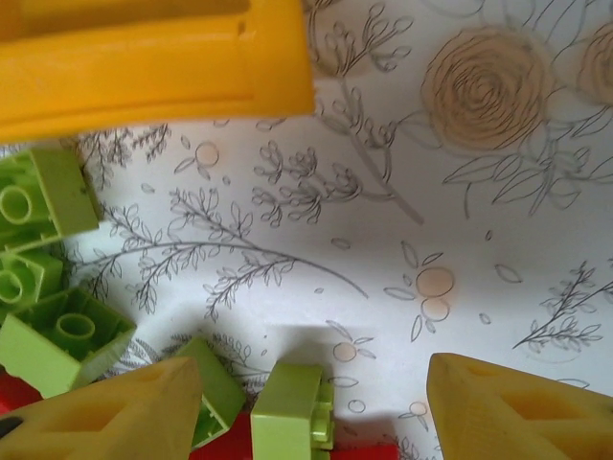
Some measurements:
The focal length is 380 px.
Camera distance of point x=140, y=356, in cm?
15.6 cm.
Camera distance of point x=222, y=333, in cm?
14.8 cm.
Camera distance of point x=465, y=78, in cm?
11.9 cm.
